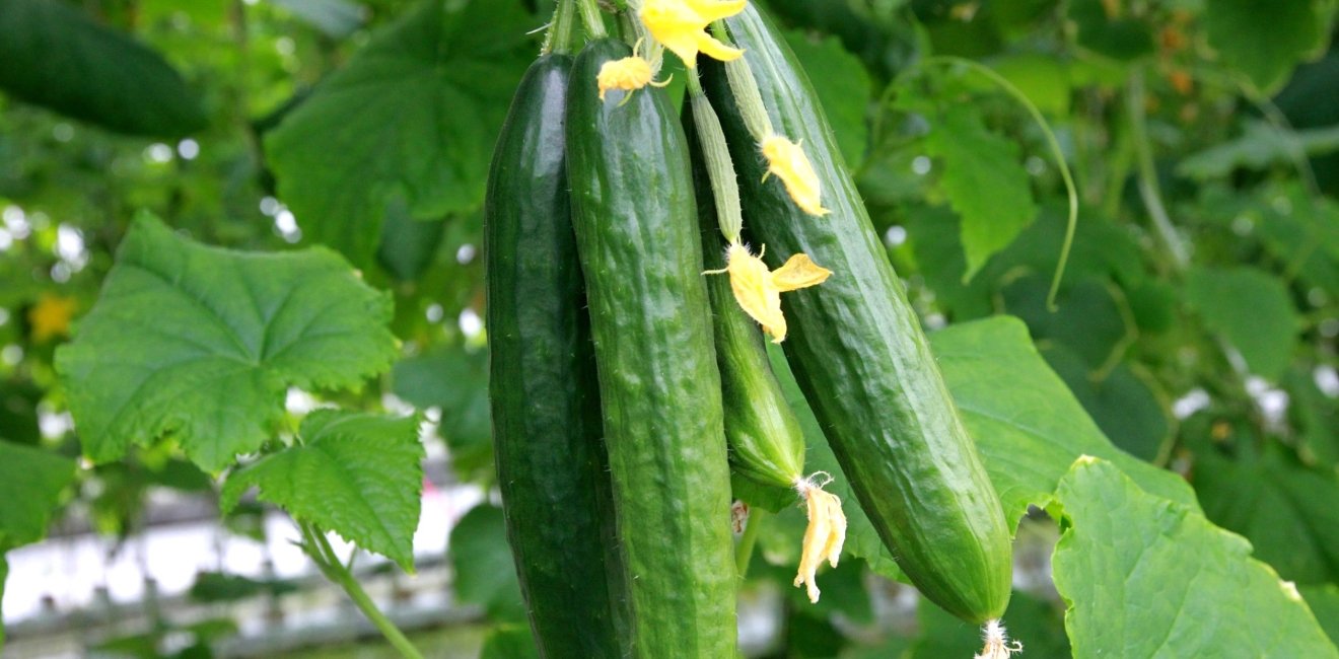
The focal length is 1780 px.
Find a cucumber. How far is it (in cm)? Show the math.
Location: (744, 361)
Opposite edges: (685, 100), (778, 487)
Size in pixels = sqrt((778 - 685)**2 + (487 - 100)**2) = 398 px
Real size ~ 13.0 cm
Depth = focal length * real size / size in pixels = 1780 * 13.0 / 398 = 58.1 cm
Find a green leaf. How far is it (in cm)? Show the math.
Location: (214, 345)
Opposite edges: (62, 376), (389, 304)
Size in pixels = sqrt((389 - 62)**2 + (376 - 304)**2) = 335 px
Real size ~ 14.9 cm
Depth = focal length * real size / size in pixels = 1780 * 14.9 / 335 = 79.2 cm
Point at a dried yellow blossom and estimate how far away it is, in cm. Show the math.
Location: (820, 533)
Opposite edges: (815, 601), (824, 474)
Size in pixels = sqrt((824 - 815)**2 + (601 - 474)**2) = 127 px
Real size ~ 4.1 cm
Depth = focal length * real size / size in pixels = 1780 * 4.1 / 127 = 57.5 cm
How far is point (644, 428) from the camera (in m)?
0.558
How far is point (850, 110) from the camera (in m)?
0.948
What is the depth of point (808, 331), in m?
0.591
